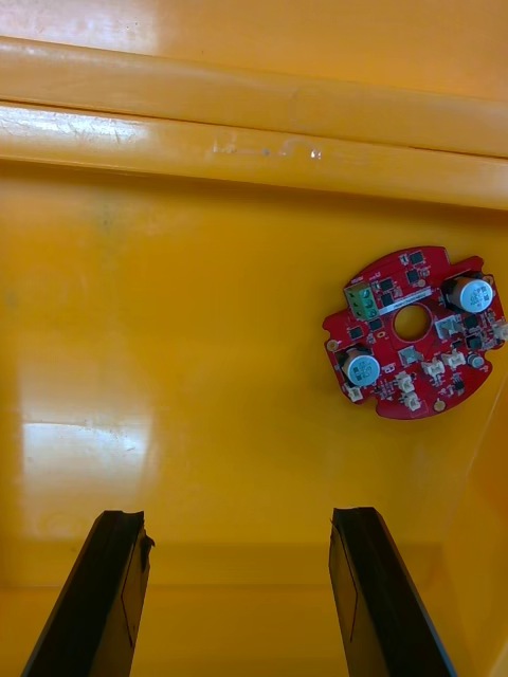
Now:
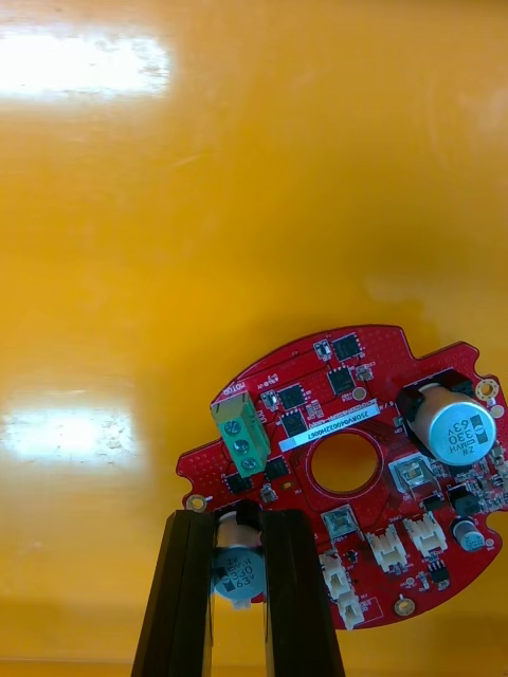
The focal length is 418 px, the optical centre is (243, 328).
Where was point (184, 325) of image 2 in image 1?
[232, 370]
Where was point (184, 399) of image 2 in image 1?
[228, 410]
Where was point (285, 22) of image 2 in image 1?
[291, 230]
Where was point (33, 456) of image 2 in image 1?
[134, 445]
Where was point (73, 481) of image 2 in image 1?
[157, 461]
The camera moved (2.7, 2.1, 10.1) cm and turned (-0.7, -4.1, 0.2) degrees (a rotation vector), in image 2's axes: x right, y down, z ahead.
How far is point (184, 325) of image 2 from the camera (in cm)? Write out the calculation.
Match in image 1: (232, 370)
Lens distortion: small
With the camera's turn undone = (232, 370) rotated by (0.7, 4.1, -0.2) degrees = (262, 365)
Disparity in x = 262 - 184 = 78 px
Pixels from centre = 262 - 243 = 19 px
Depth = (focal length * move right - pixels from centre * move ahead) / disparity = (418 * 2.7 - 19 * 10.1) / 78 = (1128.6 - 191.9) / 78 = 936.7 / 78 = 12.0 cm
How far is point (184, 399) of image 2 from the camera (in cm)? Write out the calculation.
Match in image 1: (228, 410)
Lens distortion: small
With the camera's turn undone = (228, 410) rotated by (0.7, 4.1, -0.2) degrees = (258, 405)
Disparity in x = 258 - 184 = 74 px
Pixels from centre = 258 - 243 = 15 px
Depth = (focal length * move right - pixels from centre * move ahead) / disparity = (418 * 2.7 - 15 * 10.1) / 74 = (1128.6 - 151.5) / 74 = 977.1 / 74 = 13.2 cm
